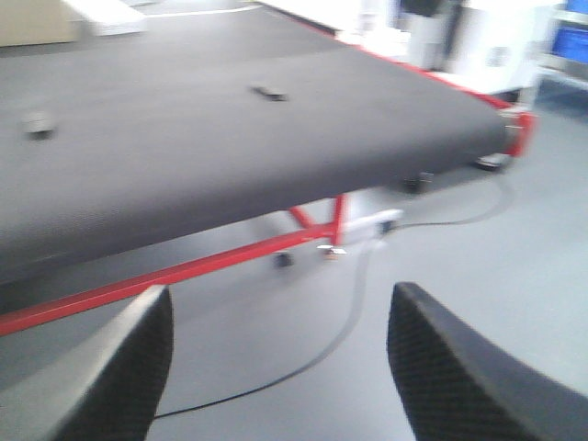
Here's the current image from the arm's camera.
Seen from the camera, the surface at (566, 255) lies at a depth of 6.1 feet.
A straight line from the surface at (203, 219) to the surface at (97, 372) would be 1.9 feet long.
The depth of the surface at (330, 164) is 2.3 feet.
Relative to the camera, the surface at (199, 310) sits at a depth of 4.9 feet.
Measured from the camera, the surface at (522, 313) is 5.2 feet away.
The estimated depth of the surface at (207, 350) from the camera is 4.4 feet.
Between the surface at (330, 164) and the surface at (566, 255), the distance is 5.2 feet.
